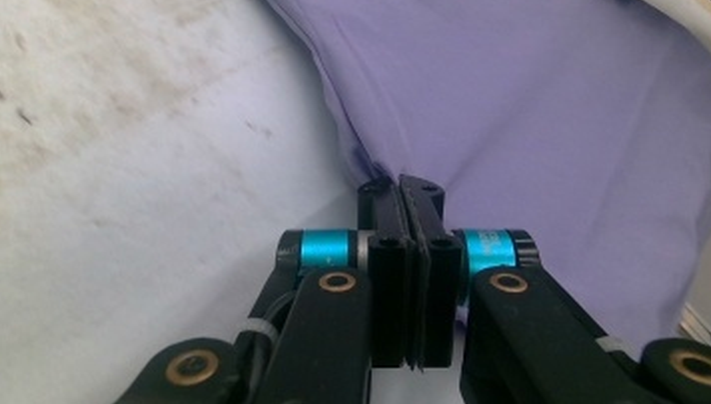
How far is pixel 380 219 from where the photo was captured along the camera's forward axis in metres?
0.09

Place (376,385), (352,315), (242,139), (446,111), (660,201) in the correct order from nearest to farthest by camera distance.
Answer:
(352,315)
(376,385)
(242,139)
(446,111)
(660,201)

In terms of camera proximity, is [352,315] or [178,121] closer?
[352,315]

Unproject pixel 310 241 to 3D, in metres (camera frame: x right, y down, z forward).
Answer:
(-0.009, 0.008, 0.083)

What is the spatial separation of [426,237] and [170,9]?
10.1 cm

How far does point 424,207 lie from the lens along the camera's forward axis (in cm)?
8.9

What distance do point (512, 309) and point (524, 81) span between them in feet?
0.43

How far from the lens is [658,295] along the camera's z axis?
131 millimetres

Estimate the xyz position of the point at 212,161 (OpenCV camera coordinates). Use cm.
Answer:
(-3.5, -1.0, 10.7)

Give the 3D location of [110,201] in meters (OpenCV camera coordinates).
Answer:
(-0.053, 0.000, 0.094)

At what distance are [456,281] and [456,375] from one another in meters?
0.03

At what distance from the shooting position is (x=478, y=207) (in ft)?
0.41

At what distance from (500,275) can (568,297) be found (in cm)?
1.1

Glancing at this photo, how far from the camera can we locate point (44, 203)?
0.290ft

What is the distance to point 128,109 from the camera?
0.10 metres

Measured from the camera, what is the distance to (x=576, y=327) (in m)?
0.06

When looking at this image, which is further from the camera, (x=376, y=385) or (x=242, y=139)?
(x=242, y=139)

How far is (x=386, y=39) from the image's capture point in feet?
0.48

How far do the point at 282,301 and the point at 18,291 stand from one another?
0.164 feet

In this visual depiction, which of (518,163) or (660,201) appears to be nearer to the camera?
(518,163)

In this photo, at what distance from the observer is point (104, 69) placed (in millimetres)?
108

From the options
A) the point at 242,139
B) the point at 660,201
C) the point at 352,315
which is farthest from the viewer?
the point at 660,201

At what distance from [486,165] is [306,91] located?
60mm
